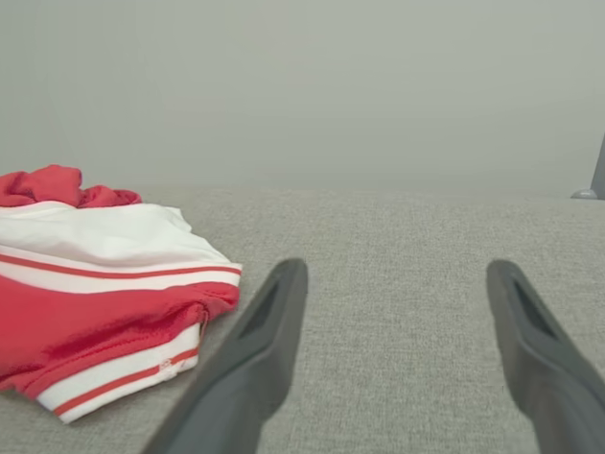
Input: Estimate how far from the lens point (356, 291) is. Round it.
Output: Somewhere near 27 centimeters.
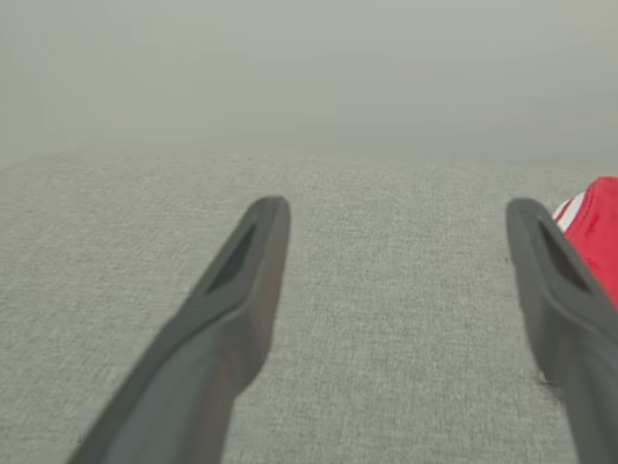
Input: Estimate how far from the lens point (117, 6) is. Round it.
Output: Somewhere near 71 centimeters.
